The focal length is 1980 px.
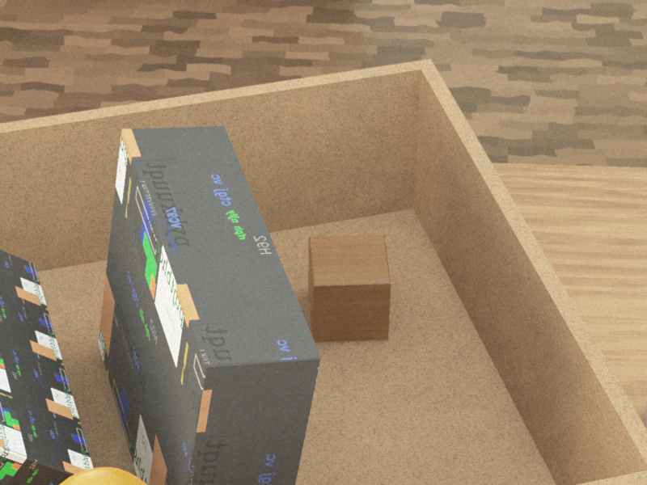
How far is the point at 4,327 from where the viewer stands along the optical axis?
110.3 cm

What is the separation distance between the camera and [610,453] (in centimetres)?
107.6

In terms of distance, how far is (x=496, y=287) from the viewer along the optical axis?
4.013 feet

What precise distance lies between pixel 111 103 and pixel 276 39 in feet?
0.976

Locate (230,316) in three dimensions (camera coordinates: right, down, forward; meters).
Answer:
(-0.049, 0.039, 1.033)

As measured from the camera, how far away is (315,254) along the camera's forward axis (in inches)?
49.67

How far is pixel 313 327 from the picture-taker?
1261 millimetres

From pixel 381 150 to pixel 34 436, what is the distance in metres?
0.396

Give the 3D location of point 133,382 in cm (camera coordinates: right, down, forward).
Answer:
(-11.2, 8.2, 116.1)

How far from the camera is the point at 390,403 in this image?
4.024 ft

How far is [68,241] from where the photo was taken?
1.311m

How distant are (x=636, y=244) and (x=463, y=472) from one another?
257mm

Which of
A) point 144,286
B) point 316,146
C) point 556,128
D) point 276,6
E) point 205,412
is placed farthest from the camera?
point 276,6

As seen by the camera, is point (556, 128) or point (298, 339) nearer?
point (298, 339)

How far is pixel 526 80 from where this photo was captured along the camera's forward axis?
2968 mm

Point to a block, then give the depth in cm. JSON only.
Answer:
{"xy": [348, 288], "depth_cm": 124.2}

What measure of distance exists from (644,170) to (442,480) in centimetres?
35.1

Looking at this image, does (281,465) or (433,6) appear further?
(433,6)
